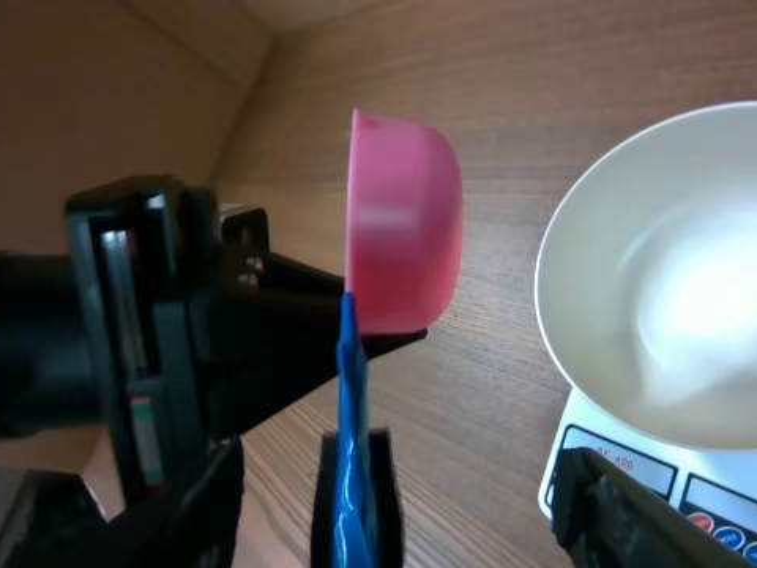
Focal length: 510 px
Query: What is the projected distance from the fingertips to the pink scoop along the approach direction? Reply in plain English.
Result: Along the tool axis, the pink scoop sits beyond the tool tip by 61 mm.
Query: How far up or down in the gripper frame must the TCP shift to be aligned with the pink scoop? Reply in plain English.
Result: Relative to where the jaws point in the wrist view, the pink scoop is 33 mm up.
